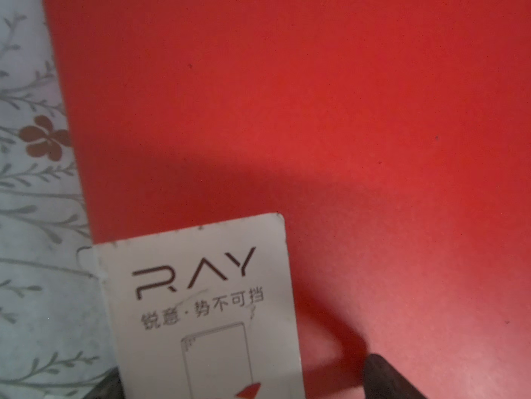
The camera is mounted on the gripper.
fingertip-to-white label located at (198, 289) lateral offset:
left 17 millimetres
